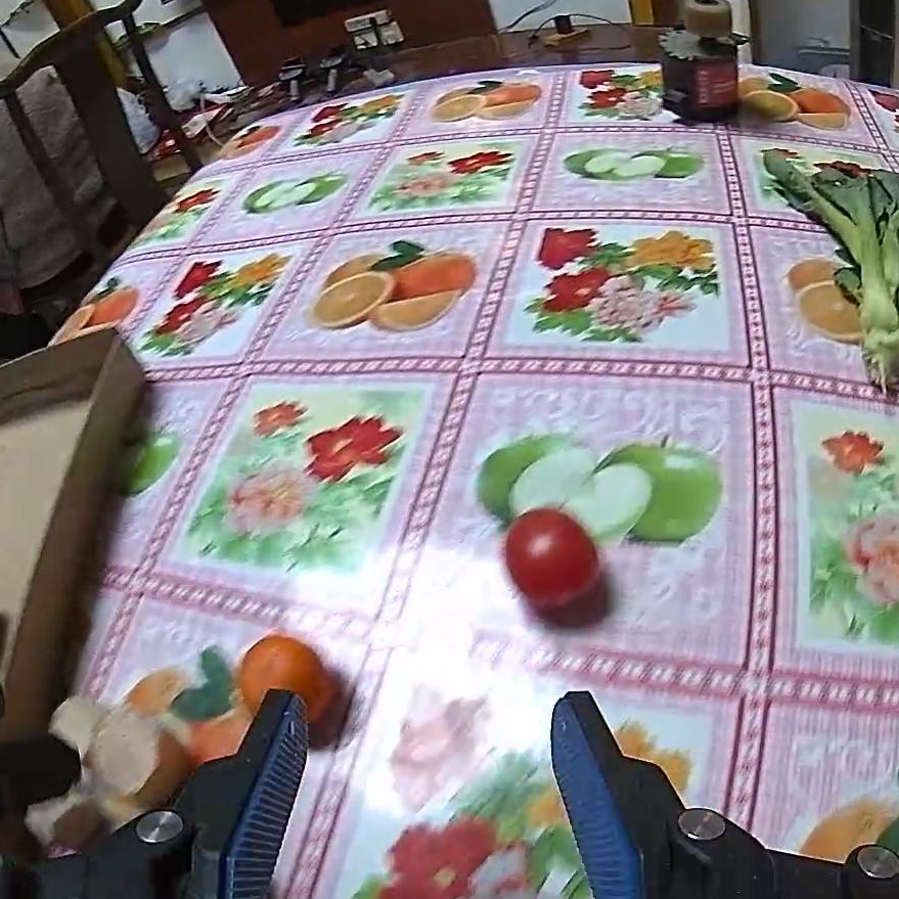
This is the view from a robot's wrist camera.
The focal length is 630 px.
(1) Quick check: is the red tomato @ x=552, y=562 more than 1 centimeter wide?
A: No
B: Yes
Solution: B: Yes
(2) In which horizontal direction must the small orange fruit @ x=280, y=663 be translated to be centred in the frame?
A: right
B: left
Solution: A: right
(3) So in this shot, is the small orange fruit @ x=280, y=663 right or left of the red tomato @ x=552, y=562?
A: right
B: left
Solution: B: left
